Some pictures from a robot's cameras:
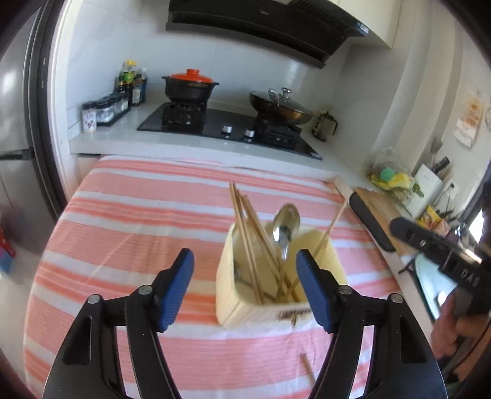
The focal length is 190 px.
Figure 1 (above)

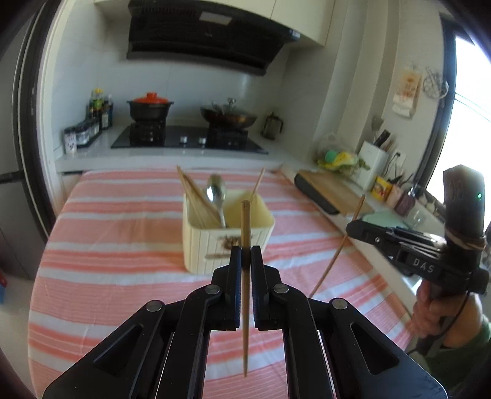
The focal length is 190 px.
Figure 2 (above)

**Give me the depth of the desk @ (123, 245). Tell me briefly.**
About 34.3 cm.

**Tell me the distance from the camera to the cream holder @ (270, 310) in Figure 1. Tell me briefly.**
17.7 cm or so.

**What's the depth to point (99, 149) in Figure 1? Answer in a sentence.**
The camera is 46.0 cm from point (99, 149) in Figure 1.

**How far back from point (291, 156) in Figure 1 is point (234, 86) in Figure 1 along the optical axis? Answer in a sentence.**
My estimate is 23.6 cm.

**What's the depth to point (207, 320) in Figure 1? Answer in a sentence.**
Point (207, 320) in Figure 1 sits about 24.4 cm away.

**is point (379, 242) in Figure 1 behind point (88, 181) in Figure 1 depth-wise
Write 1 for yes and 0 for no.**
1

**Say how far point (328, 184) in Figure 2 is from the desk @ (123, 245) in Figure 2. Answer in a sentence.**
That's roughly 73.7 cm.

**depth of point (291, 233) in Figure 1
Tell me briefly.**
Close to 24.7 cm.

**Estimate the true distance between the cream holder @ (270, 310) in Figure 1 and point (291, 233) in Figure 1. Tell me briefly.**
Close to 10.7 cm.

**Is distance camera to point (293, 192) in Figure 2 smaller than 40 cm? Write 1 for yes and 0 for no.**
0

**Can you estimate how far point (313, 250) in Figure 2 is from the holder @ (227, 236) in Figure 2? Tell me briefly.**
Close to 28.5 cm.

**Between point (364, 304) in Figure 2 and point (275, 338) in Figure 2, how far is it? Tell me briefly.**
About 25.4 cm, straight-line.

